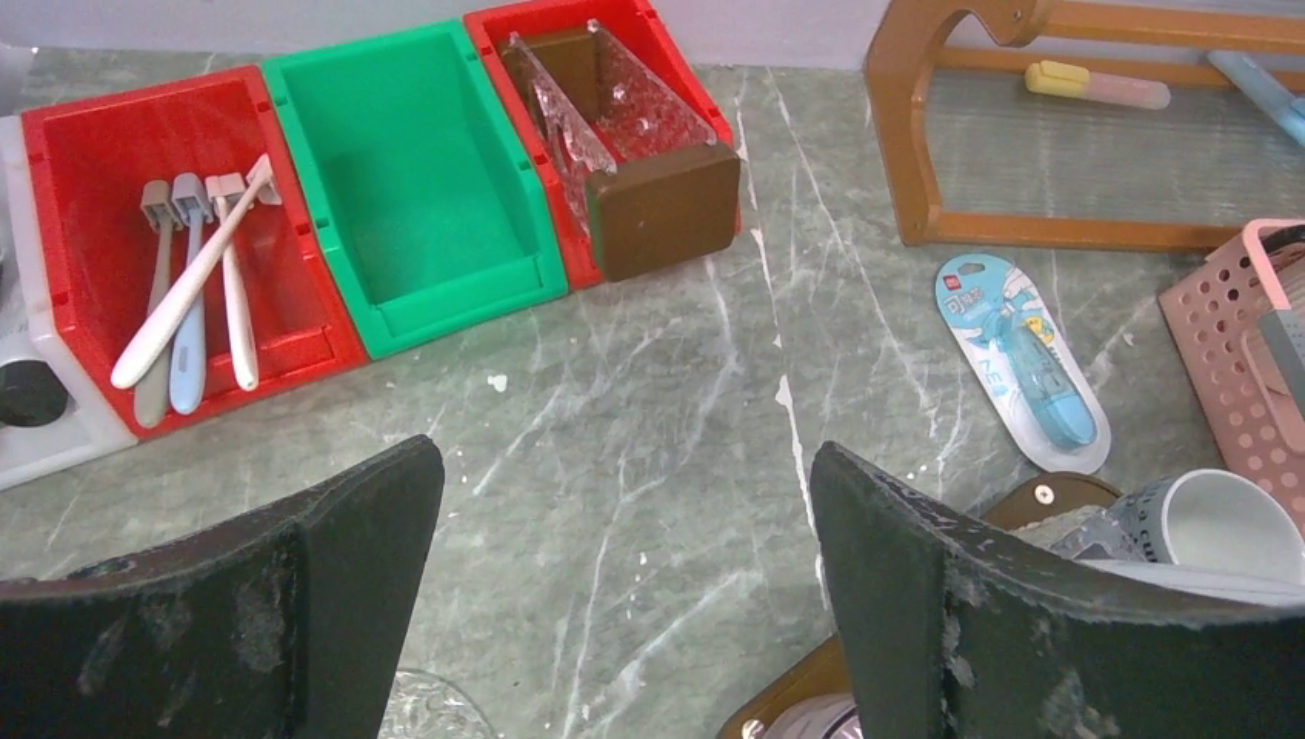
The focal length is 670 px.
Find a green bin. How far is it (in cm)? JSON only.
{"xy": [423, 191], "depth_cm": 44.8}
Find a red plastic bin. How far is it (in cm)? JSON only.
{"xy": [116, 142], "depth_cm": 37.2}
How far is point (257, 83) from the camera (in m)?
0.373
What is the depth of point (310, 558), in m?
0.091
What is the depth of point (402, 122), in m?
0.443
